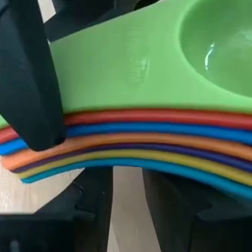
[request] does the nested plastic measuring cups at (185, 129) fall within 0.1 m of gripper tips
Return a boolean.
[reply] True
